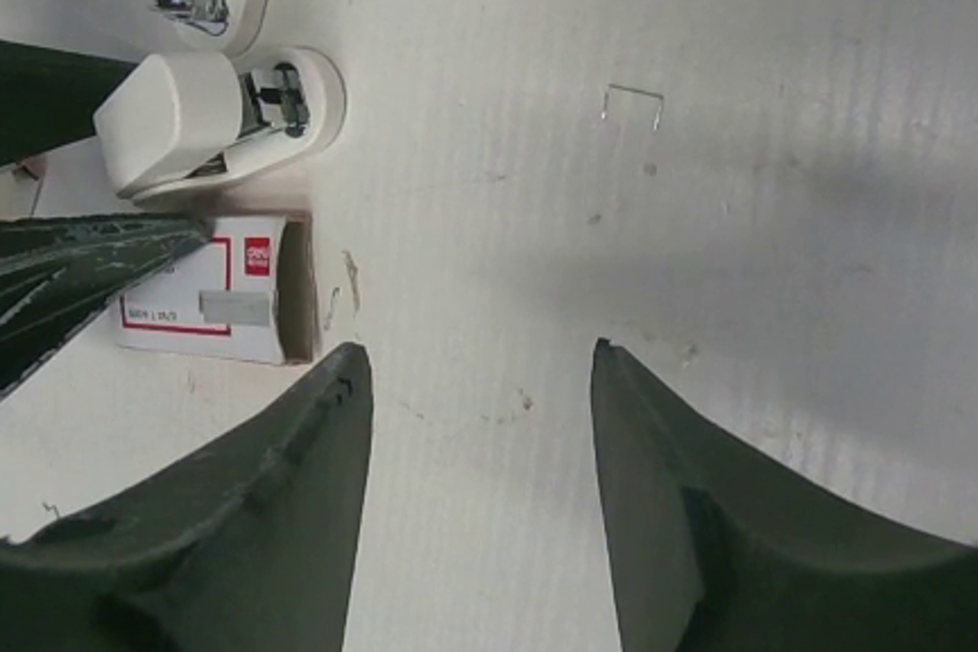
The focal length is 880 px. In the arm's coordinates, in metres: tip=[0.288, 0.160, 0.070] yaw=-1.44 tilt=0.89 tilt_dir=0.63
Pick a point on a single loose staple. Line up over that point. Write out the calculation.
Single loose staple: pixel (635, 91)
Spot straight below the gripper: (606, 310)
Gap right in the picture ≈ 0.006 m
Gap up in the picture ≈ 0.047 m
Picture right, in the arm's axes = (cos(yaw), sin(yaw)) = (cos(-1.44), sin(-1.44)) = (0.130, -0.991)
Picture up, in the arm's axes = (-sin(yaw), cos(yaw)) = (0.991, 0.130)
Move = gap right × picture right + gap up × picture up = 0.006 × (0.130, -0.991) + 0.047 × (0.991, 0.130) = (0.047, 0.000) m
New position = tip + move = (0.288, 0.160) + (0.047, 0.000) = (0.335, 0.160) m
Length of the move = √(0.047² + 0.000²) = 0.047 m
Lined up before the move (within 0.02 m)? 0.047 ≥ 0.02, so no
